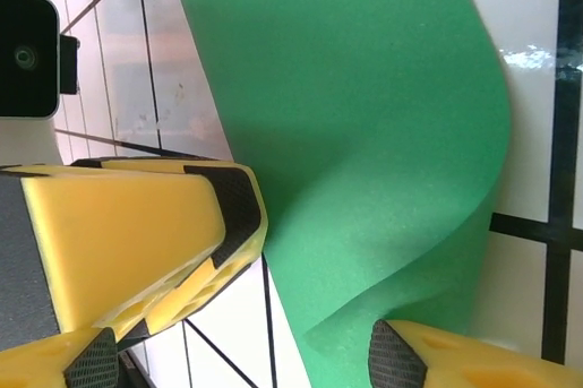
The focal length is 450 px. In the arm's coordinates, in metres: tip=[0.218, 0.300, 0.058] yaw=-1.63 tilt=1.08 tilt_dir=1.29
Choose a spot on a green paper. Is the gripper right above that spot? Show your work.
Green paper: pixel (350, 60)
Going straight down, the gripper lands at: (394, 292)
Error right in the picture ~ -0.017 m
Error up in the picture ~ 0.056 m
Picture right, in the arm's axes = (cos(yaw), sin(yaw)) = (cos(-1.63), sin(-1.63)) = (-0.059, -0.998)
Picture up, in the arm's axes = (-sin(yaw), cos(yaw)) = (0.998, -0.059)
Move = error right * picture right + error up * picture up = -0.017 * (-0.059, -0.998) + 0.056 * (0.998, -0.059) = (0.057, 0.014) m
New position = tip + move = (0.218, 0.300) + (0.057, 0.014) = (0.275, 0.314) m
Distance to move = sqrt(0.057**2 + 0.014**2) = 0.059 m
Lined up (within 0.02 m)? 0.059 >= 0.02, so no
